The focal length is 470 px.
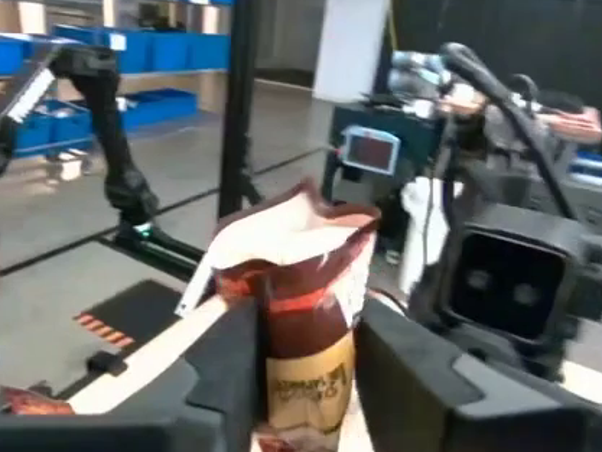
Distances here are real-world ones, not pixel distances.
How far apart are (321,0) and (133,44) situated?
6.746 feet

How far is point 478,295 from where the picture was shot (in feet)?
0.700

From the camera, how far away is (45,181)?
12.405 feet

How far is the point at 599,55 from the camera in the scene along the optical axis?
3.765m

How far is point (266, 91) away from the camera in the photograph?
17.492ft

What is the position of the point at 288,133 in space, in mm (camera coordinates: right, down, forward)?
(-150, -939, 4794)

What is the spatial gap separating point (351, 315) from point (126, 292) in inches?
99.94

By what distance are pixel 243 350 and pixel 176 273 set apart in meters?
0.904

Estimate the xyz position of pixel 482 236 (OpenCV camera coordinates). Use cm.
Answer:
(7.7, 0.5, 20.7)

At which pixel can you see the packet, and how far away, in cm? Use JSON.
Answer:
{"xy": [296, 315], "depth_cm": 9.2}

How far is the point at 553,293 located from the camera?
7.80 inches

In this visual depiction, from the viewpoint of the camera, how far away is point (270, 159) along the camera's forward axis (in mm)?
4168

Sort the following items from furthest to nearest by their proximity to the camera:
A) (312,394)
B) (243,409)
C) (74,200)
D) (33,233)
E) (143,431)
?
1. (74,200)
2. (33,233)
3. (312,394)
4. (243,409)
5. (143,431)

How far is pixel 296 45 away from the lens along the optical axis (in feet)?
16.998

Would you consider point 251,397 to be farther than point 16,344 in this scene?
No

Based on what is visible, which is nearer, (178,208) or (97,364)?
(97,364)

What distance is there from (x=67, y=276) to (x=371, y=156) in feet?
7.055

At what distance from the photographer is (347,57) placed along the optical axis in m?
4.982
